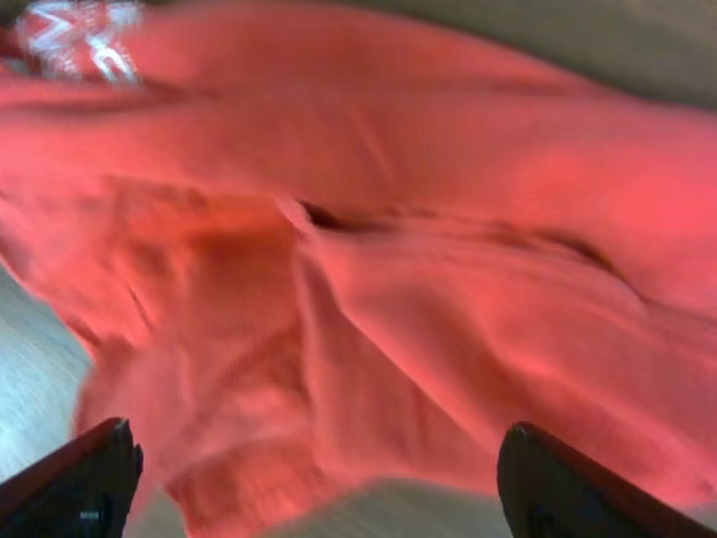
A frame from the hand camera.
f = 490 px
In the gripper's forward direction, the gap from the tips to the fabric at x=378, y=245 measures 10.5 centimeters.
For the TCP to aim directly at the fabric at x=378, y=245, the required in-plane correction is 2.3 centimeters right and 0.0 centimeters up.
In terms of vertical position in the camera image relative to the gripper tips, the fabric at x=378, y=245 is further up.
